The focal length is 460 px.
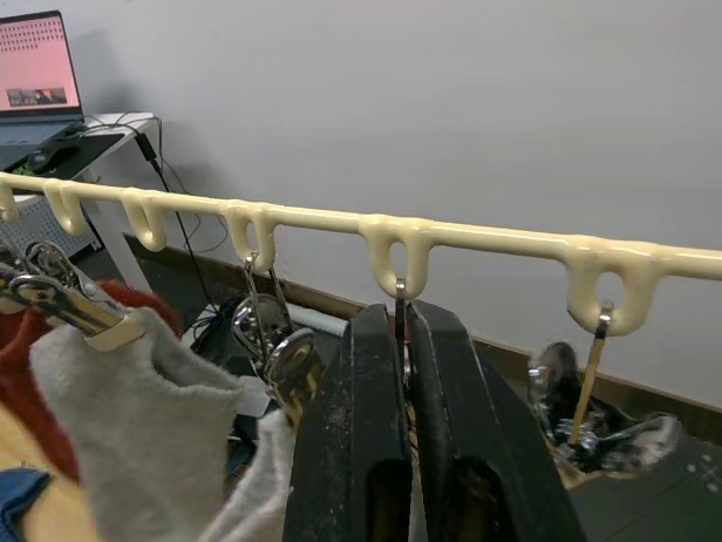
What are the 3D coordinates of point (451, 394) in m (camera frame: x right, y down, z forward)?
(0.013, 0.018, 0.067)

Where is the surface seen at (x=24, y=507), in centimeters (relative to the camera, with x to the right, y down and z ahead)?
(-23.4, 16.4, 31.6)

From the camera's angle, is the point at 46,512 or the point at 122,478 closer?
the point at 122,478

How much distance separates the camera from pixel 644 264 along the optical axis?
9.8cm

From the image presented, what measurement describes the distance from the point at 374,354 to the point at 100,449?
171 millimetres

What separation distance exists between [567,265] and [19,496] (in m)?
0.391

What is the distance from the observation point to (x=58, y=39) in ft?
3.392

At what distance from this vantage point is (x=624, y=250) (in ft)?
0.323

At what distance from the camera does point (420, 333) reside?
0.084 metres

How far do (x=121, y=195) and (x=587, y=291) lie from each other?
15.6cm

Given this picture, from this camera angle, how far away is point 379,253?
0.381ft

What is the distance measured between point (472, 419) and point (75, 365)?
162 millimetres

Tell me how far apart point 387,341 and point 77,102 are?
1258 mm

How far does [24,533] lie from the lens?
30.7 centimetres

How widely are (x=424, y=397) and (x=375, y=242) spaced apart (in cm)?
5.2

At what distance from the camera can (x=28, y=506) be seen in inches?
12.56

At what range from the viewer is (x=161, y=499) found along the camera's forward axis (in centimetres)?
19.9

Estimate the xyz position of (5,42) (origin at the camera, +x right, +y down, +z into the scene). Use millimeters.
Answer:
(-838, -537, 1065)

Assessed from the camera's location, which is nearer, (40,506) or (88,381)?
(88,381)

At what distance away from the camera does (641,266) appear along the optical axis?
98 millimetres
